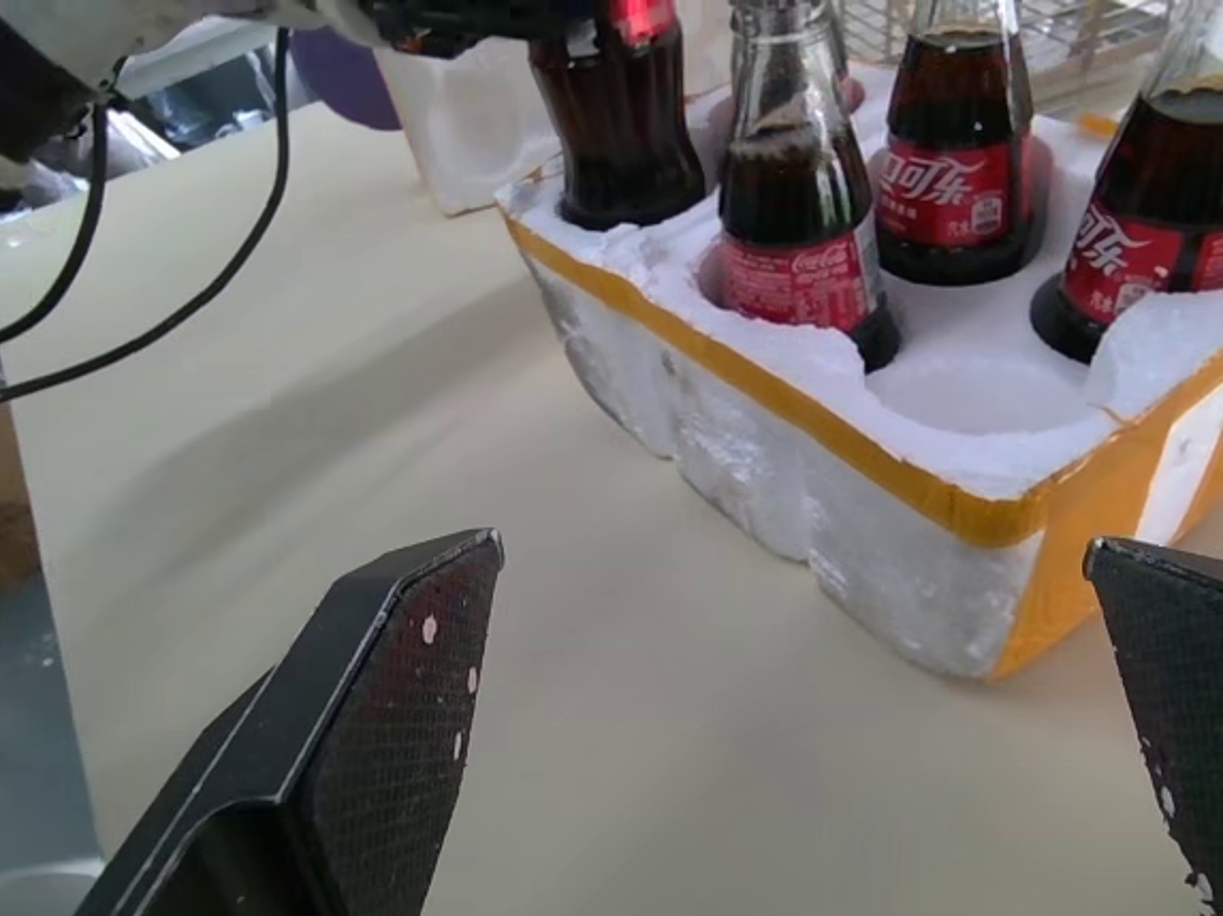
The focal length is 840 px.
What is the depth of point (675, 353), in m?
0.28
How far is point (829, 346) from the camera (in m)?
0.24
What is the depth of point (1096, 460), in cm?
19.6
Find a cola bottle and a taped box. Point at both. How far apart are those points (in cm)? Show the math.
Cola bottle: pixel (607, 75), depth ≈ 28.3 cm
Taped box: pixel (944, 485), depth ≈ 19.4 cm
Gap across the image ≈ 16.6 cm
Depth gap = 28.3 − 19.4 = 8.9 cm
Total distance = √(gap across the image² + depth gap²) = √(16.6² + 8.9²) = 18.8 cm
